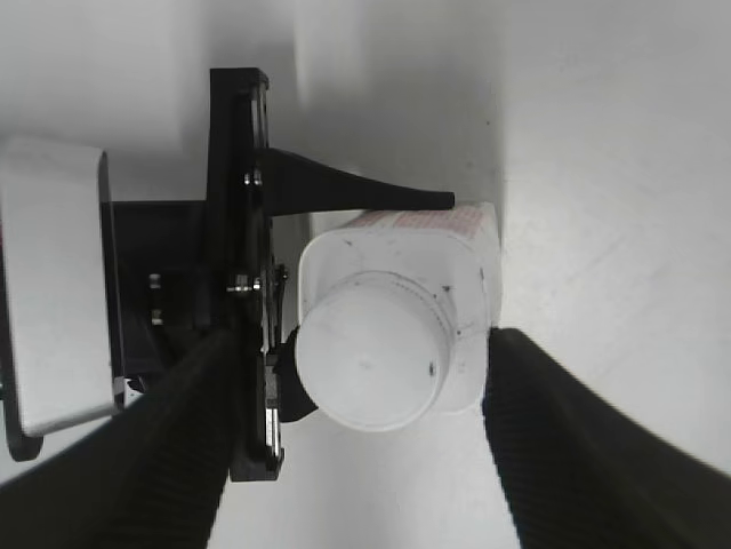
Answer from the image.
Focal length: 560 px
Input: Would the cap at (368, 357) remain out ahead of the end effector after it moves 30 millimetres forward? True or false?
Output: False
